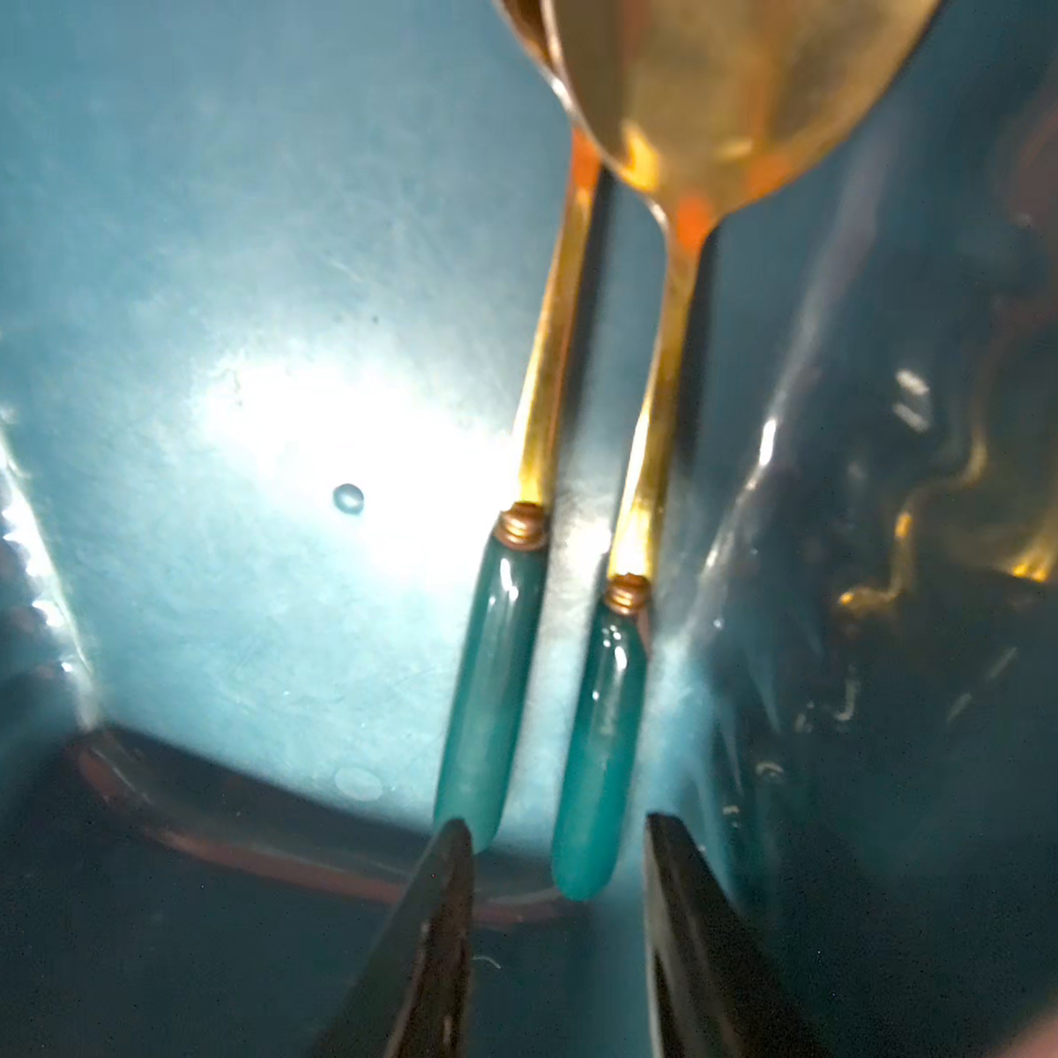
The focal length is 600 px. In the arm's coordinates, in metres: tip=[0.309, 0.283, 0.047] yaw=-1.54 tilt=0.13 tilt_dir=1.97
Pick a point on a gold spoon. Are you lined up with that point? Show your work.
Gold spoon: at (488, 707)
Going straight down, the gripper lands at: (574, 734)
Gap right in the picture: about -0.017 m
Gap up in the picture: about 0.005 m
Picture right, in the arm's axes = (cos(yaw), sin(yaw)) = (cos(-1.54), sin(-1.54)) = (0.031, -1.000)
Picture up, in the arm's axes = (-sin(yaw), cos(yaw)) = (1.000, 0.031)
Move = gap right * picture right + gap up * picture up = -0.017 * (0.031, -1.000) + 0.005 * (1.000, 0.031) = (0.004, 0.017) m
Goal = tip + move = (0.309, 0.283) + (0.004, 0.017) = (0.313, 0.300) m
Length of the move = sqrt(0.004^2 + 0.017^2) = 0.017 m
Lined up (within 0.02 m)? 0.017 < 0.02, so yes
